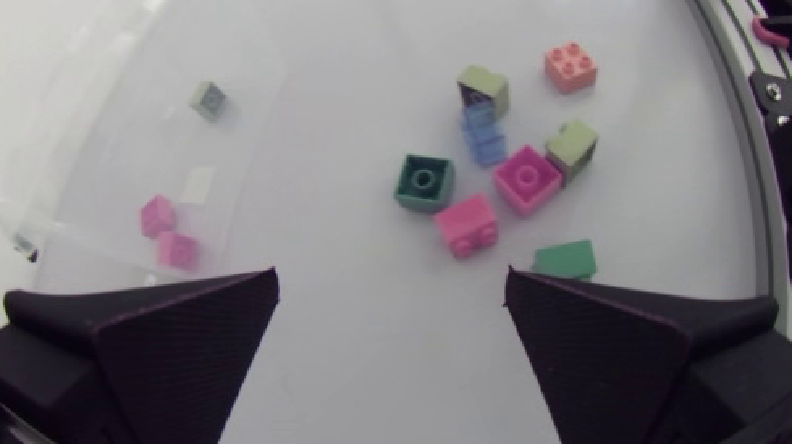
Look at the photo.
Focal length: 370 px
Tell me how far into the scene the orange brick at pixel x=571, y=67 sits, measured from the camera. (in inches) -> 9.4 in
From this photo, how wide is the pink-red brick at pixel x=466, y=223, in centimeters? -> 3.2 cm
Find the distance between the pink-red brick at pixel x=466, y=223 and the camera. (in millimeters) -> 201 mm
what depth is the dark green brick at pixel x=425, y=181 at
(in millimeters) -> 242 mm
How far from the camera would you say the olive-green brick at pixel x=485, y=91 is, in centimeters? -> 23.7 cm
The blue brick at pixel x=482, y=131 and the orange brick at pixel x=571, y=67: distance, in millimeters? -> 95 mm
